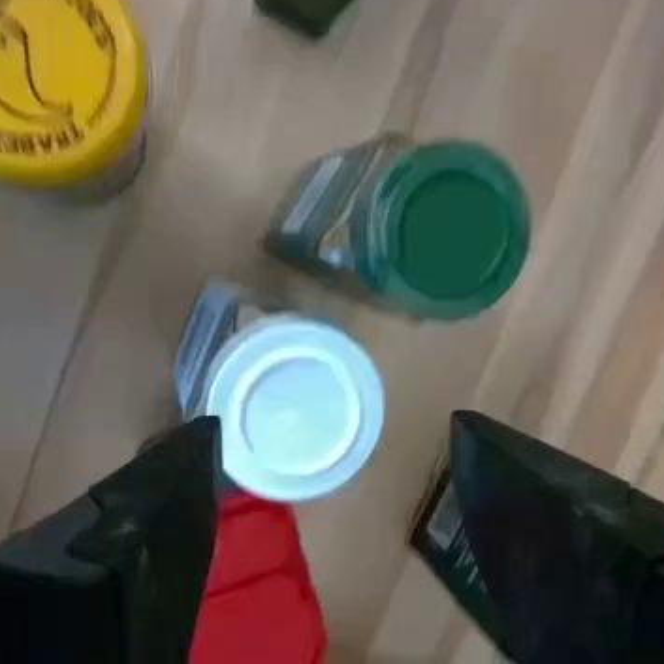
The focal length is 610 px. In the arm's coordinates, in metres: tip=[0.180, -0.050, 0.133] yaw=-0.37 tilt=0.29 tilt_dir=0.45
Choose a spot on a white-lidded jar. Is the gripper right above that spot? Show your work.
White-lidded jar: pixel (292, 405)
Going straight down, the gripper lands at: (293, 400)
Offset right in the picture ≈ 0.000 m
Offset up in the picture ≈ -0.001 m
Picture right, in the arm's axes = (cos(yaw), sin(yaw)) = (cos(-0.37), sin(-0.37)) = (0.932, -0.362)
Picture up, in the arm's axes = (-sin(yaw), cos(yaw)) = (0.362, 0.932)
Move = offset right × picture right + offset up × picture up = 0.000 × (0.932, -0.362) + (-0.001) × (0.362, 0.932) = (0.000, -0.001) m
New position = tip + move = (0.180, -0.050) + (0.000, -0.001) = (0.180, -0.051) m
Distance to move = √(0.000² + (-0.001)²) = 0.001 m
Lined up (within 0.02 m)? 0.001 < 0.02, so yes
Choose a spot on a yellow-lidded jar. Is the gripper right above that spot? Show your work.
Yellow-lidded jar: pixel (21, 79)
Going straight down, the gripper lands at: (293, 400)
Offset right in the picture ≈ -0.055 m
Offset up in the picture ≈ 0.067 m
Picture right, in the arm's axes = (cos(yaw), sin(yaw)) = (cos(-0.37), sin(-0.37)) = (0.932, -0.362)
Picture up, in the arm's axes = (-sin(yaw), cos(yaw)) = (0.362, 0.932)
Move = offset right × picture right + offset up × picture up = -0.055 × (0.932, -0.362) + 0.067 × (0.362, 0.932) = (-0.027, 0.082) m
New position = tip + move = (0.180, -0.050) + (-0.027, 0.082) = (0.153, 0.032) m
Distance to move = √((-0.027)² + 0.082²) = 0.086 m
Lined up (within 0.02 m)? 0.086 ≥ 0.02, so no
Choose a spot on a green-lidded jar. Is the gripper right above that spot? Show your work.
Green-lidded jar: pixel (442, 226)
Going straight down, the gripper lands at: (293, 400)
Offset right in the picture ≈ 0.039 m
Offset up in the picture ≈ 0.039 m
Picture right, in the arm's axes = (cos(yaw), sin(yaw)) = (cos(-0.37), sin(-0.37)) = (0.932, -0.362)
Picture up, in the arm's axes = (-sin(yaw), cos(yaw)) = (0.362, 0.932)
Move = offset right × picture right + offset up × picture up = 0.039 × (0.932, -0.362) + 0.039 × (0.362, 0.932) = (0.050, 0.022) m
New position = tip + move = (0.180, -0.050) + (0.050, 0.022) = (0.230, -0.028) m
Distance to move = √(0.050² + 0.022²) = 0.055 m
Lined up (within 0.02 m)? 0.055 ≥ 0.02, so no
